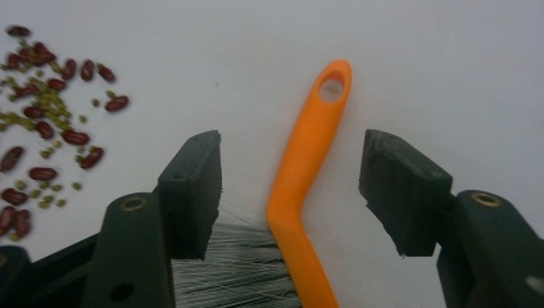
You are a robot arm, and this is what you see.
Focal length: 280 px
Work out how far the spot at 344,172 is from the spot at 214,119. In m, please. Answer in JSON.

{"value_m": 0.089}

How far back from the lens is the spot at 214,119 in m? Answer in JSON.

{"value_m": 0.184}

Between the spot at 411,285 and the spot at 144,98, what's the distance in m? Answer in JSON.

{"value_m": 0.199}

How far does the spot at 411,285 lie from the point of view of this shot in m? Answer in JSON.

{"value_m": 0.147}

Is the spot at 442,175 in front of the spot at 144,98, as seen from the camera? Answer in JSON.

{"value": true}

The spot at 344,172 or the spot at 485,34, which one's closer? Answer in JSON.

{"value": "spot at 344,172"}

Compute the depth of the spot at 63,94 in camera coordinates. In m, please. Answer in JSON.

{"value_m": 0.191}

